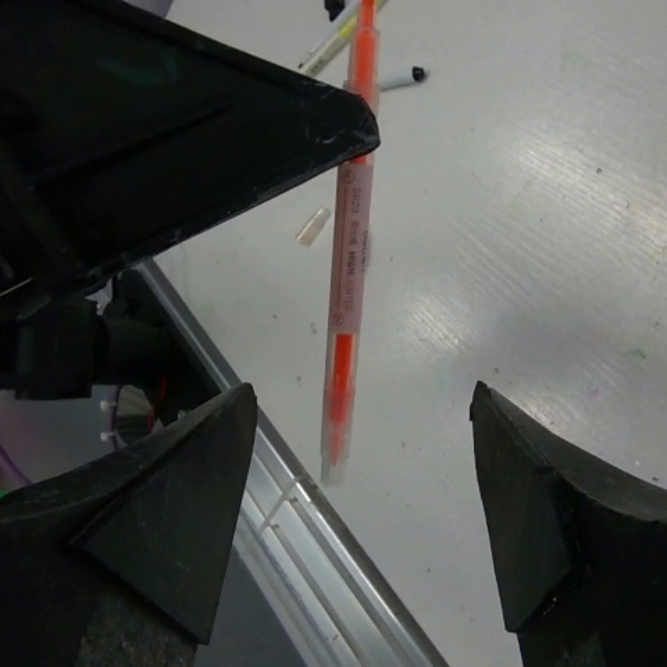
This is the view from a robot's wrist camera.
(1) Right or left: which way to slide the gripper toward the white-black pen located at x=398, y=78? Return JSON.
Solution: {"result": "right"}
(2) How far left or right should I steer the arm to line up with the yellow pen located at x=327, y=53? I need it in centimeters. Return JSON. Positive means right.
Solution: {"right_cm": -3.9}
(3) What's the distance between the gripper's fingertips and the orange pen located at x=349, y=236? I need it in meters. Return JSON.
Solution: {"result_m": 0.045}
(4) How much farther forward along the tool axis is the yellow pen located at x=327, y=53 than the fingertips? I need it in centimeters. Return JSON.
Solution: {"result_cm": 35.7}
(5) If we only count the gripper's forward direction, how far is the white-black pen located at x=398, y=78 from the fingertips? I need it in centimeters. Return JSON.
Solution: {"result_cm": 30.2}
